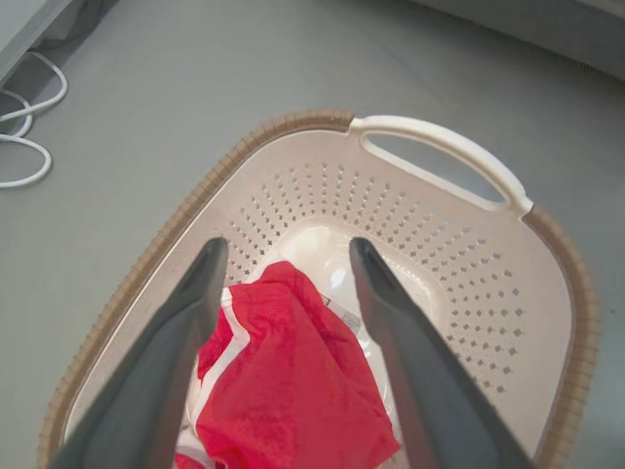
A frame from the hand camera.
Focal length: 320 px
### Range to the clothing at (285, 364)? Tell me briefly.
Roughly 251 mm from the viewpoint.

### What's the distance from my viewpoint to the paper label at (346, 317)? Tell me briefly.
Depth: 313 mm.

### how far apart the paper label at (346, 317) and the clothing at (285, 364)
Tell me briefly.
Close to 85 mm.

